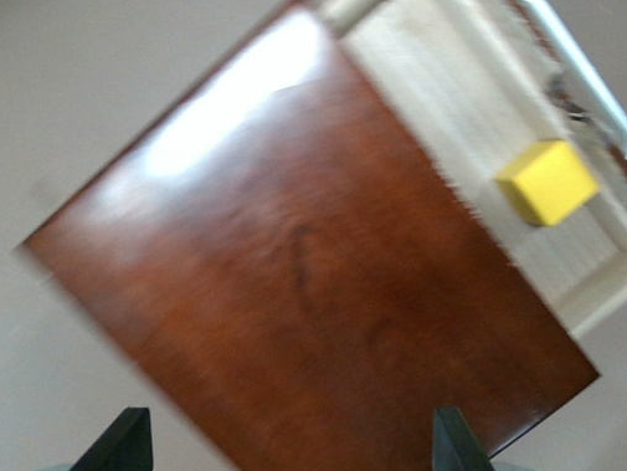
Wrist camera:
How far back from the lens is the box at <317, 302>? (Unit: cm) Just the number.
33.6
Between the spot at <600, 290> and the spot at <77, 30>, which is at greater depth?
spot at <77, 30>
Looking at this photo, what's the depth of the spot at <383, 270>? (Unit: cm) Just the number.
33.3
how far away is the spot at <3, 310> from the camera in this shot
(Unit: cm) Just the number.
55.6
is the camera less than 20 cm away from the spot at <515, 353>
no
Please report the distance between the lens and the spot at <190, 170>. (Unit: cm) Just the number.
32.2
